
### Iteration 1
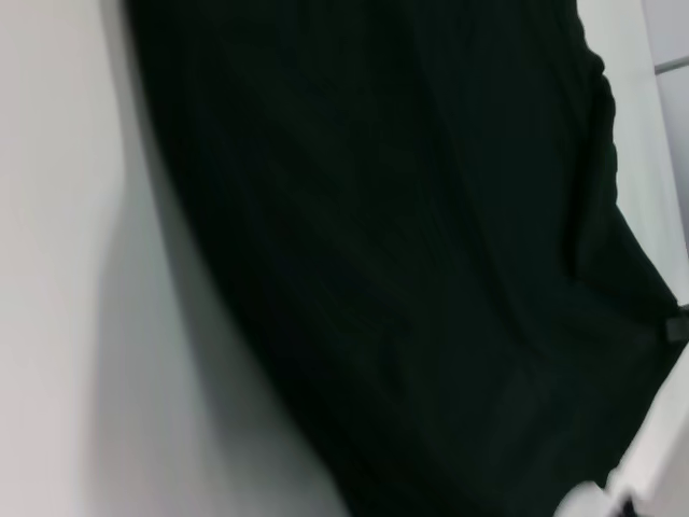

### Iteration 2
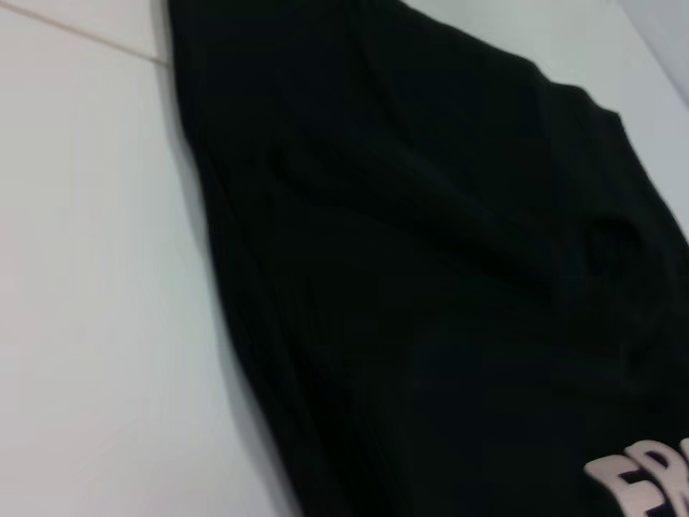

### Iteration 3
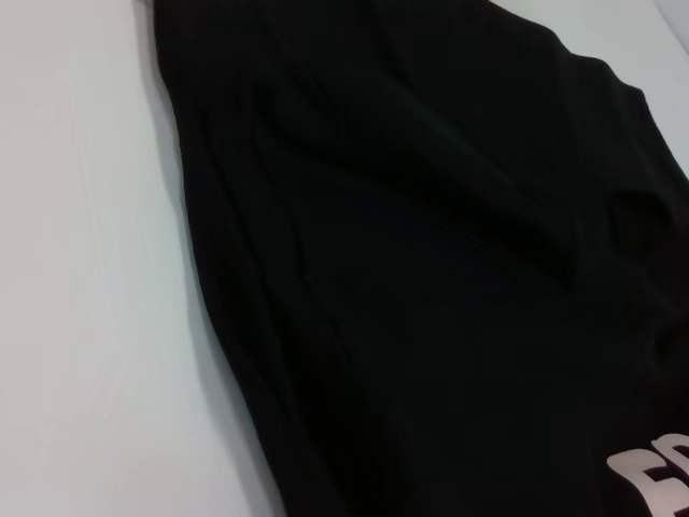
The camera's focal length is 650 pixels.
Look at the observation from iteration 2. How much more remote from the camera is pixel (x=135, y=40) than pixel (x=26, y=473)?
12.5 cm
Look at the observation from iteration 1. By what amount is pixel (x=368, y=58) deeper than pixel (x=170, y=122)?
9.3 cm
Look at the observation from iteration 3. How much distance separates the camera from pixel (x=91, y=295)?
18.9 cm
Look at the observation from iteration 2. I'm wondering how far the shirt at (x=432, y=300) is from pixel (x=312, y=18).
19.9 cm
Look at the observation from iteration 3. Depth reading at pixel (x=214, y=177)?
23.9 cm
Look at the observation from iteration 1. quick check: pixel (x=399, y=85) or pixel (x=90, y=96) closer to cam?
Pixel (x=90, y=96)
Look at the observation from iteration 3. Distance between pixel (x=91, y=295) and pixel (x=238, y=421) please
5.6 cm
